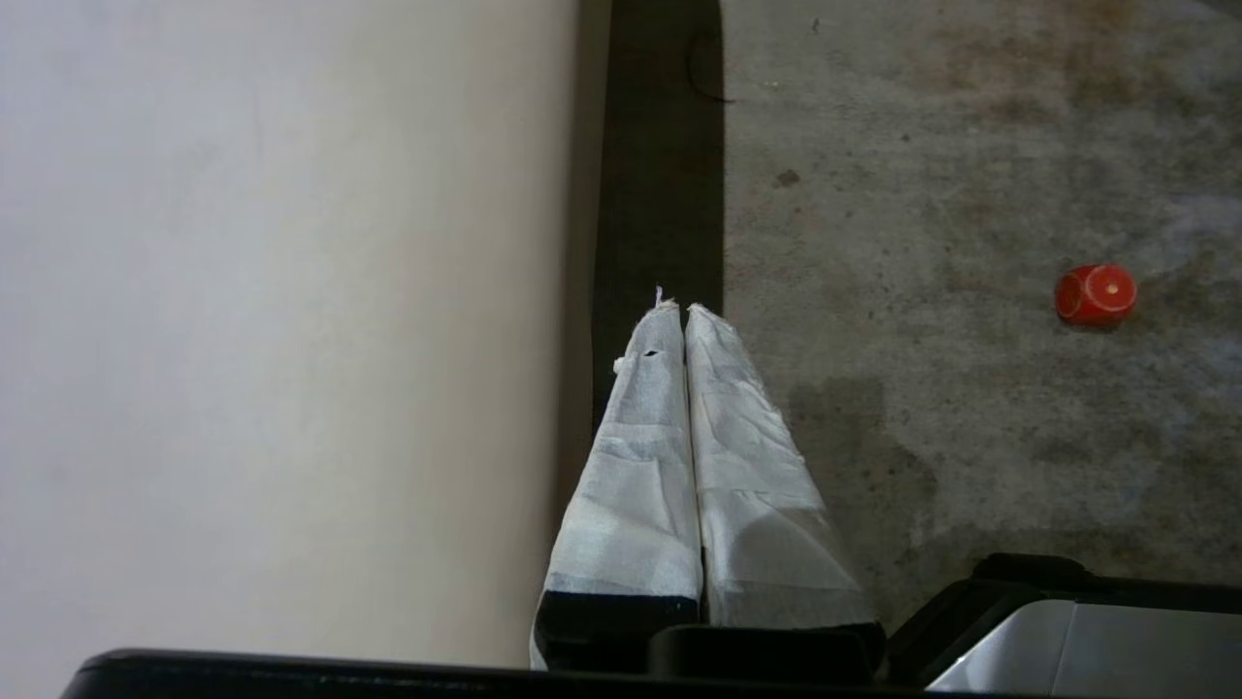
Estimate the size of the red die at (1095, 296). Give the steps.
Real size ≈ 6.1 cm
Endpoints: (1095, 265), (1095, 326)
Size in pixels = 326 - 265 = 61 px
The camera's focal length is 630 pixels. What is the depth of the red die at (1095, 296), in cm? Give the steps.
Depth = focal length · real size / size in pixels = 630 · 6.1 / 61 = 63.0 cm
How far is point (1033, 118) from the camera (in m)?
0.690
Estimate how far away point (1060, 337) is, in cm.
64.7
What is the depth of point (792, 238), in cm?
67.4
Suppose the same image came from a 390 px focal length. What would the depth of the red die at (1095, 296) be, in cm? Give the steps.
Depth = focal length · real size / size in pixels = 390 · 6.1 / 61 = 39.0 cm
